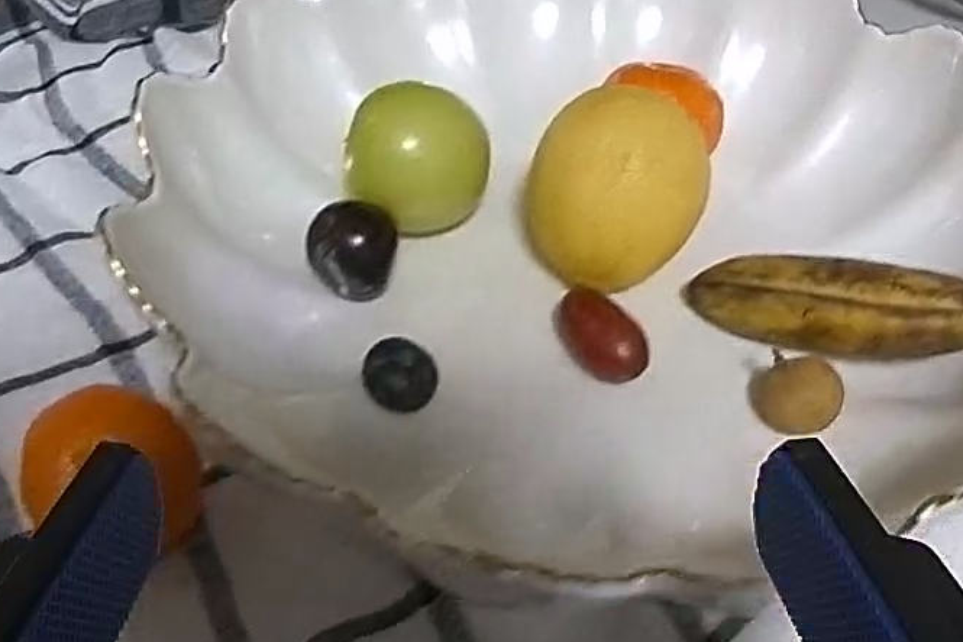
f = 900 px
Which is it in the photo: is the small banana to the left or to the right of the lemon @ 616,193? right
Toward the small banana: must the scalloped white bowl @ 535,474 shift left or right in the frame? right
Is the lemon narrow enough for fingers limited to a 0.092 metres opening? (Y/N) Y
